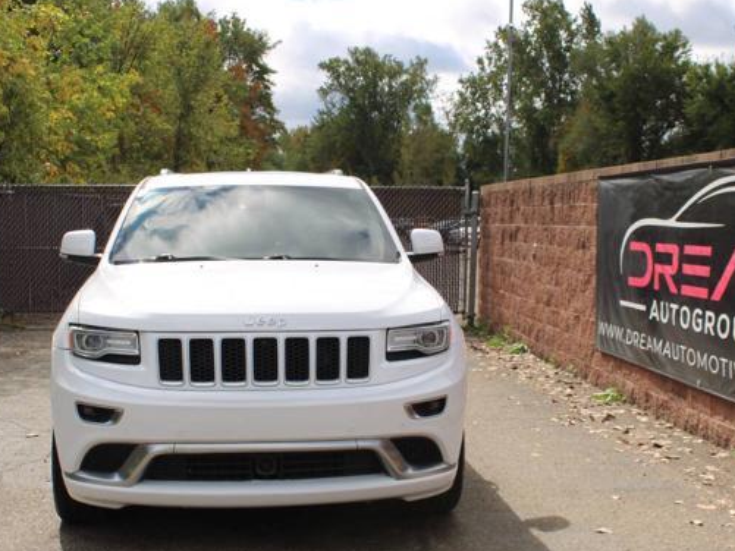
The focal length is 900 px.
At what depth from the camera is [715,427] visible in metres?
6.22

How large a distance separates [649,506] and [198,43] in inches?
1032

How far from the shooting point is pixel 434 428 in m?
4.08

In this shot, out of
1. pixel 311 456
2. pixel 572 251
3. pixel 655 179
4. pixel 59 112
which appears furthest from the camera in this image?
pixel 59 112

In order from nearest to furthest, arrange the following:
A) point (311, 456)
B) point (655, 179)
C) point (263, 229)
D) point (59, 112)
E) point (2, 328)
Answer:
point (311, 456)
point (263, 229)
point (655, 179)
point (2, 328)
point (59, 112)

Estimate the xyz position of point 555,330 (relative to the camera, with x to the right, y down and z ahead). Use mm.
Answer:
(2001, 587, 9563)

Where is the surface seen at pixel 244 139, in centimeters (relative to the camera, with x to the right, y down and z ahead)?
(-640, -705, 4649)

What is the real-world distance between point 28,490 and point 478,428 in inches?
129

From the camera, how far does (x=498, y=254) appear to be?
11974 millimetres

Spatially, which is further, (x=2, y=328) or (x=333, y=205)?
(x=2, y=328)

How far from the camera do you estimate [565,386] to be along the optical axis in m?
8.55

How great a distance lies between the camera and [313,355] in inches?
157

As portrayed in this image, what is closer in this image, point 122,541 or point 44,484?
point 122,541

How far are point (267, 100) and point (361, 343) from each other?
2293 inches

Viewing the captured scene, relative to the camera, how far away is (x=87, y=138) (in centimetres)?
2154

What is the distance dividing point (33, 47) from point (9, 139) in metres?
3.04

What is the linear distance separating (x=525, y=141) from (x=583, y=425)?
72.1 meters

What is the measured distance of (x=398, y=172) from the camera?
78764 millimetres

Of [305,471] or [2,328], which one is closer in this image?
[305,471]

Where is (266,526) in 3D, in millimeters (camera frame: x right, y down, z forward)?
(-518, 1287, 4559)

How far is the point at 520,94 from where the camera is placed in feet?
257

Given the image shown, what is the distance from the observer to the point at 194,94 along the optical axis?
93.0ft

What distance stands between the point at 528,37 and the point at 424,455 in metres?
79.4
